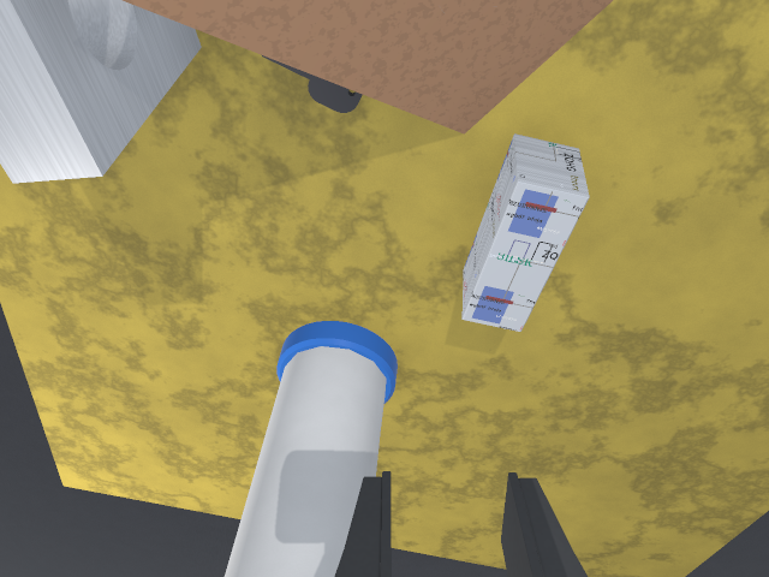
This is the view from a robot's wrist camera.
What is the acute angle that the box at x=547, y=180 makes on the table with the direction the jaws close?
Roughly 79 degrees.
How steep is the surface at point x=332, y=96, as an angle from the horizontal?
Roughly 0 degrees.
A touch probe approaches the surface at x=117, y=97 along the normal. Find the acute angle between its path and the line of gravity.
Roughly 90 degrees.
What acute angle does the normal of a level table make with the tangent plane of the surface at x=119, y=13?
Roughly 67 degrees.
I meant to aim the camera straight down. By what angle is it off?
Roughly 44 degrees.
